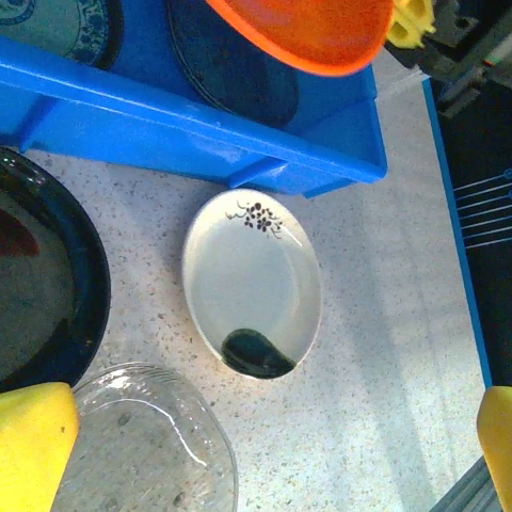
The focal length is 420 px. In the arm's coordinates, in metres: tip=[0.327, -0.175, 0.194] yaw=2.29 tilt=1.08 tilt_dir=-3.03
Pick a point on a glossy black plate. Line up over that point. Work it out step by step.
Glossy black plate: at (3, 288)
Spot straight below the gripper: (22, 401)
Offset right in the picture ~ -0.020 m
Offset up in the picture ~ 0.055 m
Picture right, in the arm's axes = (cos(yaw), sin(yaw)) = (cos(2.29), sin(2.29)) = (-0.659, 0.752)
Picture up, in the arm's axes = (-sin(yaw), cos(yaw)) = (-0.752, -0.659)
Move = offset right * picture right + offset up * picture up = -0.020 * (-0.659, 0.752) + 0.055 * (-0.752, -0.659) = (-0.028, -0.051) m
Target = tip + move = (0.327, -0.175) + (-0.028, -0.051) = (0.299, -0.226) m
Distance to move = sqrt((-0.028)**2 + (-0.051)**2) = 0.058 m
Lined up already (within 0.02 m)? 0.058 >= 0.02, so no
